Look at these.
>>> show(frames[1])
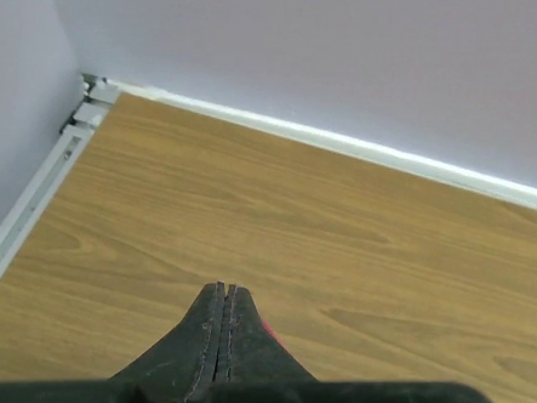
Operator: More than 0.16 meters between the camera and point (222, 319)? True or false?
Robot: False
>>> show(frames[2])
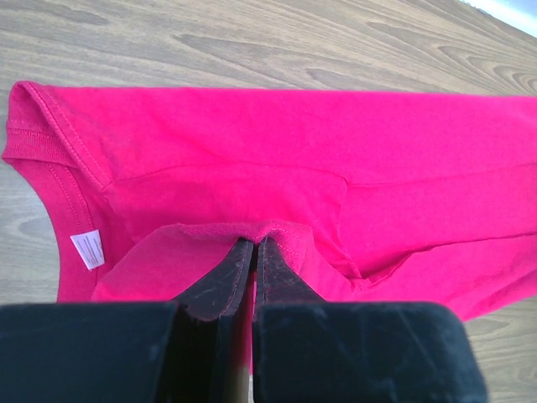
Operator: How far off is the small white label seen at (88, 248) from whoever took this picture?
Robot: Somewhere near 0.231 meters.
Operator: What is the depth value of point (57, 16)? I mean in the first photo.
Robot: 0.415 meters, roughly.
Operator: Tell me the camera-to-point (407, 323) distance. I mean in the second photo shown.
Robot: Around 0.033 meters.
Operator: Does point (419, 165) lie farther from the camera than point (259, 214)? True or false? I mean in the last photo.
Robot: True
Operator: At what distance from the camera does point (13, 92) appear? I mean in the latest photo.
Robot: Point (13, 92) sits about 0.219 meters away.
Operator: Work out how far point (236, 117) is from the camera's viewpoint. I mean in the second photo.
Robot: Point (236, 117) sits about 0.281 meters away.
